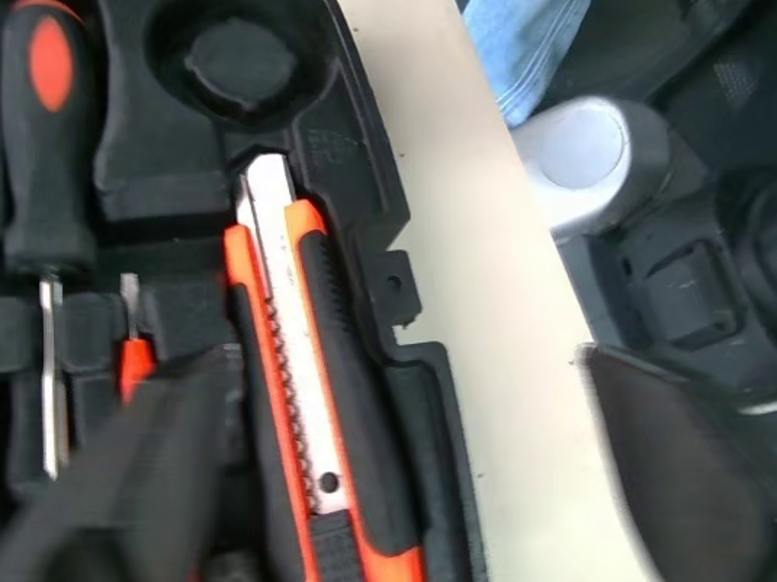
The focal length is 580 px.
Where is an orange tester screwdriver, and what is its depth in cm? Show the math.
Position in the image: (343, 536)
Edges: (252, 418), (383, 400)
Apparent size = √((383 - 252)² + (418 - 400)²) = 132 px
True size ≈ 3.4 cm
Depth = focal length · true size / apparent size = 580 · 3.4 / 132 = 14.9 cm
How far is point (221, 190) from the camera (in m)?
0.17
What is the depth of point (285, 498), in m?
0.14
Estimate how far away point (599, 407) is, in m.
0.10
